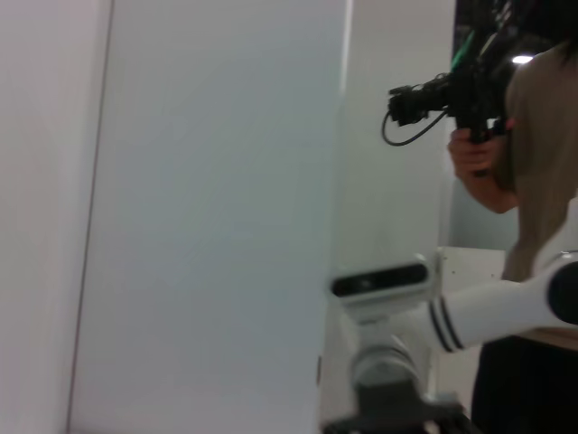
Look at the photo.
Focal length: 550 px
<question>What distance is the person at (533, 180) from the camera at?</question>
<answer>0.90m</answer>
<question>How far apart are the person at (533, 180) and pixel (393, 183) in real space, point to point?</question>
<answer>0.79m</answer>
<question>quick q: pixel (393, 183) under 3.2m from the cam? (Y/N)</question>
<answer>Y</answer>
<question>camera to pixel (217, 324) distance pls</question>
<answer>0.86m</answer>
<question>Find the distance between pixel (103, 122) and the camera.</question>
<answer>0.87m</answer>
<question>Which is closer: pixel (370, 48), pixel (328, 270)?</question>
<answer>Pixel (328, 270)</answer>
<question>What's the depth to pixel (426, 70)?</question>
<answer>1.88m</answer>
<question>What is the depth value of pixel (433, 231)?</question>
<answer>1.68m</answer>
